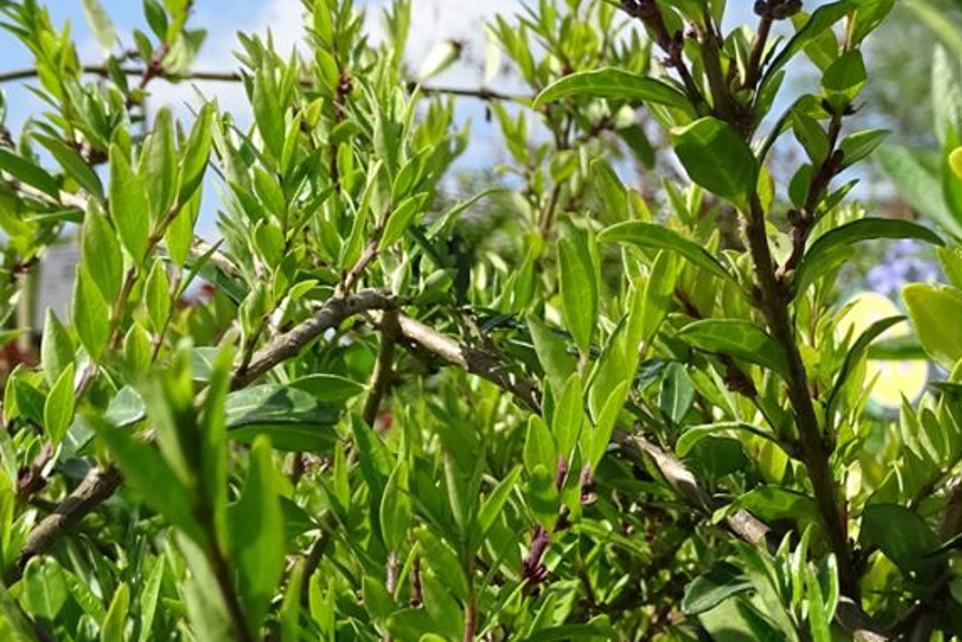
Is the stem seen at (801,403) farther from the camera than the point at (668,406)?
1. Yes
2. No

2

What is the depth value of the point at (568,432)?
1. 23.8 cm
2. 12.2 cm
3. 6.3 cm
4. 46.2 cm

4

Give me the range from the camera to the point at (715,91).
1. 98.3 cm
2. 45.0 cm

2

